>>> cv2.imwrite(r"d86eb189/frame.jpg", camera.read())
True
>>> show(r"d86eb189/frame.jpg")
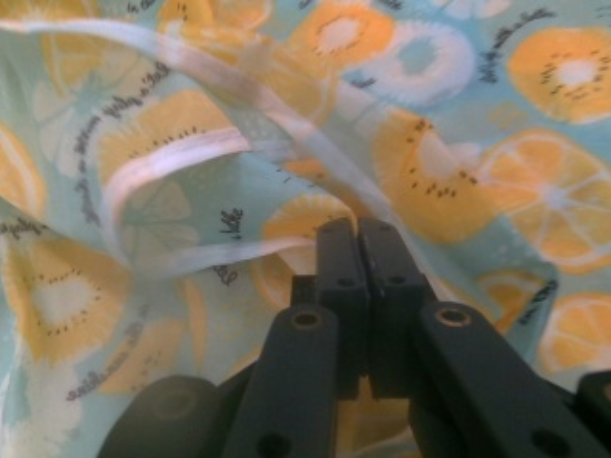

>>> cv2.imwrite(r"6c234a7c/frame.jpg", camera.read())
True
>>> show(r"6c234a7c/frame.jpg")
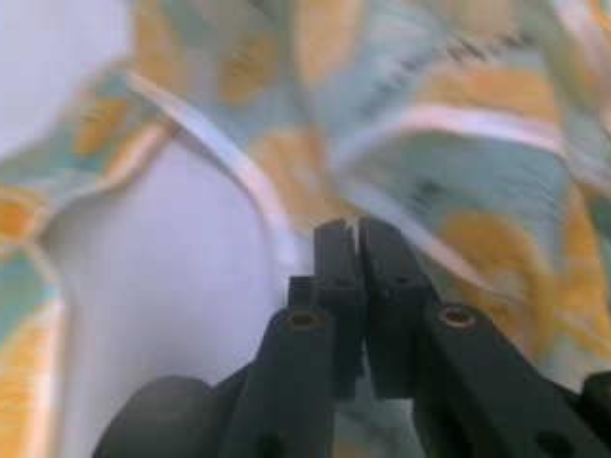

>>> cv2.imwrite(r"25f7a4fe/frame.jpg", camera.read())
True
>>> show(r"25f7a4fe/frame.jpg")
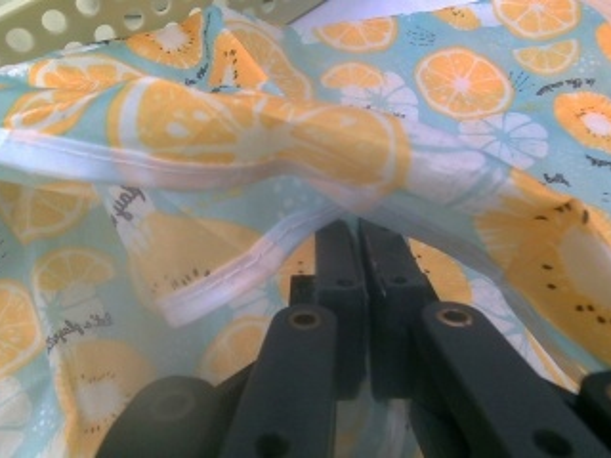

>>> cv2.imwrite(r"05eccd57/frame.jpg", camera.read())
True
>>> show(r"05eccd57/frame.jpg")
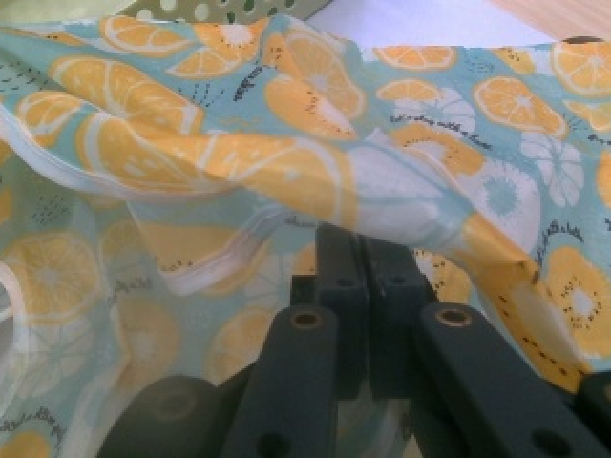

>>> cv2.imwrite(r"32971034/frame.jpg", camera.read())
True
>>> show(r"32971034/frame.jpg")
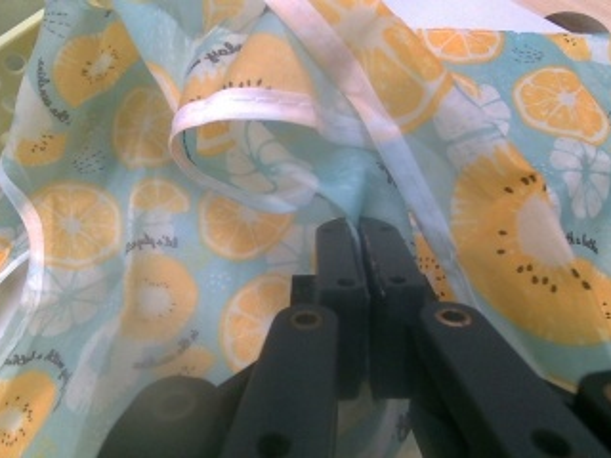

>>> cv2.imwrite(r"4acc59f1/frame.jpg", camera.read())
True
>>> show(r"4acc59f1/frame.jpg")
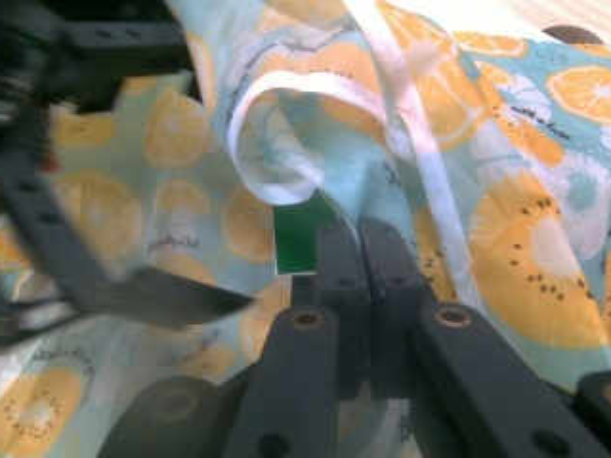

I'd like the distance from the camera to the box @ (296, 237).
13.8 cm
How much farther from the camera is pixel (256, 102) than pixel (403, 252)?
4.9 cm
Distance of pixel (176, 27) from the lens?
15.5 cm
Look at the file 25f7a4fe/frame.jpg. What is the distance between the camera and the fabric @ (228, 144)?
9.9 cm
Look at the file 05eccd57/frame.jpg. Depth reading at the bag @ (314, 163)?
8.8 cm
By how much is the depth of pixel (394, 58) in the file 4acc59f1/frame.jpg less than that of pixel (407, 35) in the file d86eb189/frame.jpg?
3.3 cm
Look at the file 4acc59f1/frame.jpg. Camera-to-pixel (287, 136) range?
13.5 cm
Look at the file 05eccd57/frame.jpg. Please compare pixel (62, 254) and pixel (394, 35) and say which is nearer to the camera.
Pixel (62, 254)
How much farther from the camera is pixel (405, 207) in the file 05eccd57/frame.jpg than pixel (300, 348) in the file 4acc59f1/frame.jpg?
2.5 cm
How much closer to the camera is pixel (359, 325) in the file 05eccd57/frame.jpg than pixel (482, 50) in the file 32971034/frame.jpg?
13.8 cm
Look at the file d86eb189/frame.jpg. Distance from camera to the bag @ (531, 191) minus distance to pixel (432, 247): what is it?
2.3 cm
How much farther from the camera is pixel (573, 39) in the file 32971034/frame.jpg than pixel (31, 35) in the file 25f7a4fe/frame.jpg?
6.2 cm
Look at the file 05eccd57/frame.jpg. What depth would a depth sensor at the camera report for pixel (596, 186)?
20.5 cm
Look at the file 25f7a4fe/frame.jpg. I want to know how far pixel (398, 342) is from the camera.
7.8 cm
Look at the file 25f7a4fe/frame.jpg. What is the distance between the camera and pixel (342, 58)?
21.9 cm
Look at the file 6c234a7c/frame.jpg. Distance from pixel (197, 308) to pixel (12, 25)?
18.3 cm
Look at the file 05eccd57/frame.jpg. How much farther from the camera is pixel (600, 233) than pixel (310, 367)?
13.2 cm
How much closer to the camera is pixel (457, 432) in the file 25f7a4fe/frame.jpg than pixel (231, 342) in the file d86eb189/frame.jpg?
4.6 cm
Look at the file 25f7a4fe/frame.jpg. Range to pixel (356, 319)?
8.0 cm
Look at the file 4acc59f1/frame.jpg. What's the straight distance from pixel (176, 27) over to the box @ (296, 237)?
9.1 cm
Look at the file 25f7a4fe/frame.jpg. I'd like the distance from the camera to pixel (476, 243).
9.7 cm
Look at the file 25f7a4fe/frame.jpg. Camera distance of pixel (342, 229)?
10.6 cm
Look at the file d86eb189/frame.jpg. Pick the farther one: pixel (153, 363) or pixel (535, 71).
Pixel (535, 71)
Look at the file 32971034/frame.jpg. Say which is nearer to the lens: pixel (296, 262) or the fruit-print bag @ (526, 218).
The fruit-print bag @ (526, 218)
